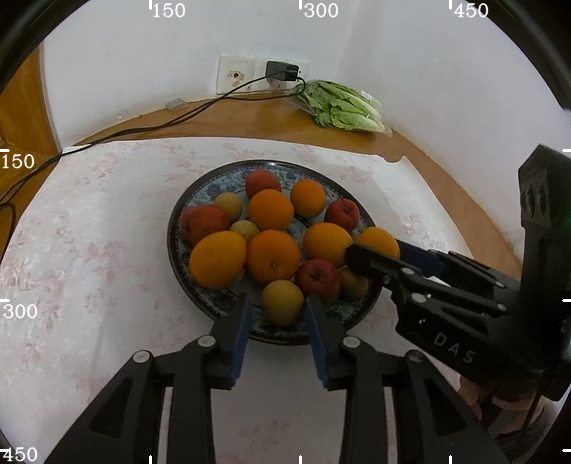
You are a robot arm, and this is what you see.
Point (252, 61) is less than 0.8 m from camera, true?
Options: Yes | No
Yes
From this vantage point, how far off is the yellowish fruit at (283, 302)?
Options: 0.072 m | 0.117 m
0.117 m
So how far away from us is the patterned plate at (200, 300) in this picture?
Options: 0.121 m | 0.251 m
0.121 m
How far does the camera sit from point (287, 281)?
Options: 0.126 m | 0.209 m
0.126 m
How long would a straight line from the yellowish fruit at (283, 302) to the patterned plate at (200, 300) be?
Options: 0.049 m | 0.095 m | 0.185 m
0.049 m
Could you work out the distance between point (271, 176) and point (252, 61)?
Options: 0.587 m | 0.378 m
0.378 m
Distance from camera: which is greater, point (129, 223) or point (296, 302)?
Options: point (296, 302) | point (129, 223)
point (129, 223)
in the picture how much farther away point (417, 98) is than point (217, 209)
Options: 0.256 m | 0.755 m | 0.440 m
0.256 m
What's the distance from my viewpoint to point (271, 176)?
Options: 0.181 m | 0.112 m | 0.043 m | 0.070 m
0.181 m
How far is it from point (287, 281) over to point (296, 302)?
0.013 m.
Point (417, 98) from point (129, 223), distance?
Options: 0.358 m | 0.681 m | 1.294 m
0.681 m
